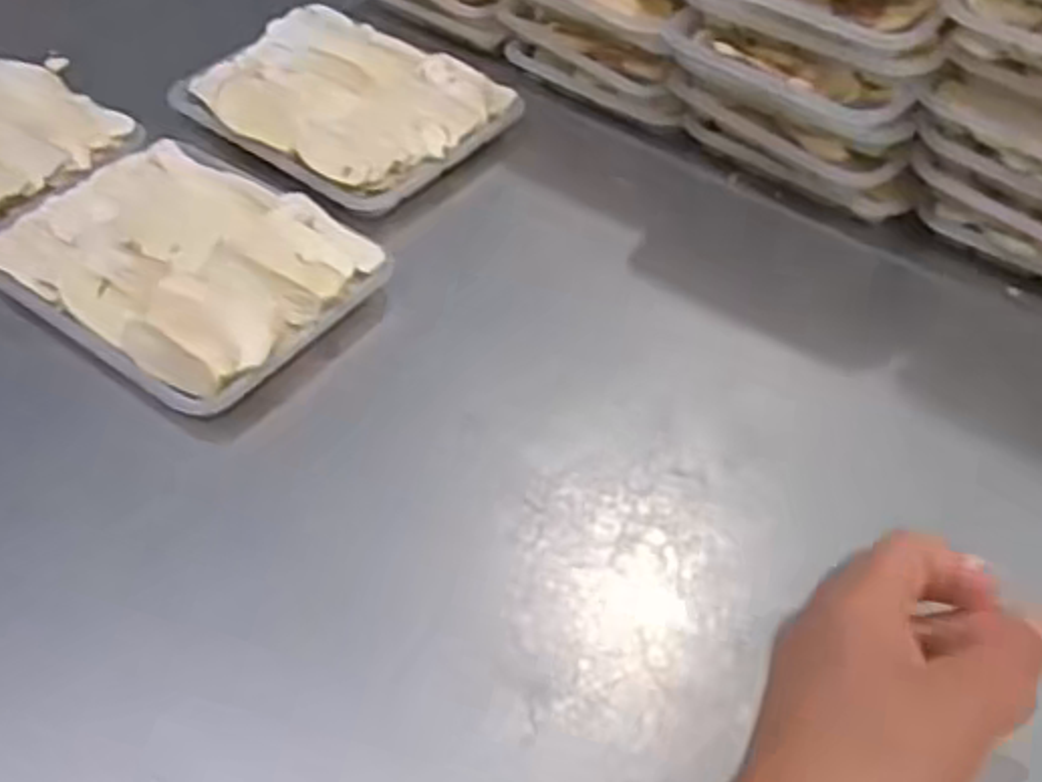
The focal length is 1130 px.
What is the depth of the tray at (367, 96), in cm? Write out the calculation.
Endpoints: (169, 94), (523, 109)
Physical size ≈ 21.2 cm
Size in the image = √((523 − 169)² + (109 − 94)²) = 354 px
Distance from the camera = focal length × physical size / size in the image = 1130 × 21.2 / 354 = 67.7 cm
